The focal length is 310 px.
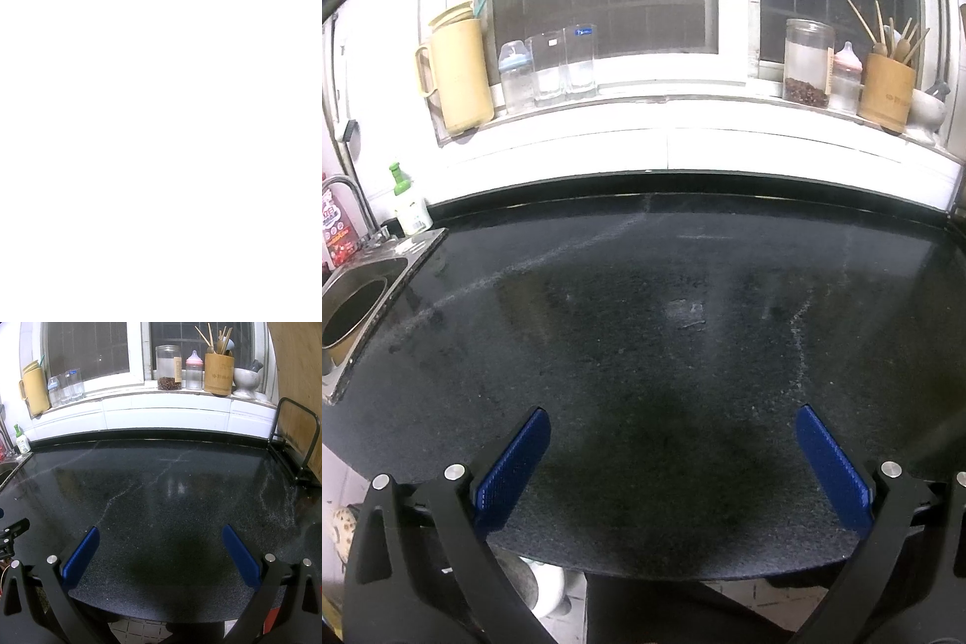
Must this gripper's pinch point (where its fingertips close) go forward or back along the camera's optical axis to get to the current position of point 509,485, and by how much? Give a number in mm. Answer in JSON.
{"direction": "back", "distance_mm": 53}

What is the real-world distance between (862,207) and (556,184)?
22.33 inches

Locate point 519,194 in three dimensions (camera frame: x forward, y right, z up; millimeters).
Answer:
(504, -239, 237)

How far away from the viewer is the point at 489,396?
24.4cm

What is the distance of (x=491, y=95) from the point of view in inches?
16.23

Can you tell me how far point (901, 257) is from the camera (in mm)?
338

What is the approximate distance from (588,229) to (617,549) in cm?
38.9

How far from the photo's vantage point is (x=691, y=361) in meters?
0.255

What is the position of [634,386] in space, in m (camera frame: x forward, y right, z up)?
(0.243, -0.008, -0.052)

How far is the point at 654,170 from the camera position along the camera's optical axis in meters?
0.467

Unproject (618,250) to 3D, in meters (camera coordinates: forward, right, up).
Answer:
(0.376, -0.033, 0.090)

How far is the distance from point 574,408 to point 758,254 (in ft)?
0.906

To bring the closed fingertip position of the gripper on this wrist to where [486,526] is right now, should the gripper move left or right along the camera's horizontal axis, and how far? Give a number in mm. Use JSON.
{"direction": "left", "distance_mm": 54}

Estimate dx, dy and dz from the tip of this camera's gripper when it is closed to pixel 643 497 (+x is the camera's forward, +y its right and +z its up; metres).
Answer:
(0.051, -0.013, -0.084)

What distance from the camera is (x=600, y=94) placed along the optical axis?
431 millimetres

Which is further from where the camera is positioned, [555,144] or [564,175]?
[564,175]

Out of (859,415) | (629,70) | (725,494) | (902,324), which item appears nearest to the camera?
(725,494)

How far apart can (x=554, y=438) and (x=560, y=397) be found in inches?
1.41

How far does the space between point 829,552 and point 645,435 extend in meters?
0.163

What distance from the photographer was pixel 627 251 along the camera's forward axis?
0.373 meters

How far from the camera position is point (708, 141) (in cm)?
42.2

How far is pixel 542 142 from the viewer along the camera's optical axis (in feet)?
1.452

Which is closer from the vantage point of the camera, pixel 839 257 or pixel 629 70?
pixel 839 257

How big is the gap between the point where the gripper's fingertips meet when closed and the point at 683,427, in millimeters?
98

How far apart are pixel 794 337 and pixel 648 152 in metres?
0.377

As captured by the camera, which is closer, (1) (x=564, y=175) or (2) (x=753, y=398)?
(2) (x=753, y=398)

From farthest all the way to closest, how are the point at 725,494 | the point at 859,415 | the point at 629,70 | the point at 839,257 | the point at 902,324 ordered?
the point at 629,70 → the point at 839,257 → the point at 902,324 → the point at 859,415 → the point at 725,494
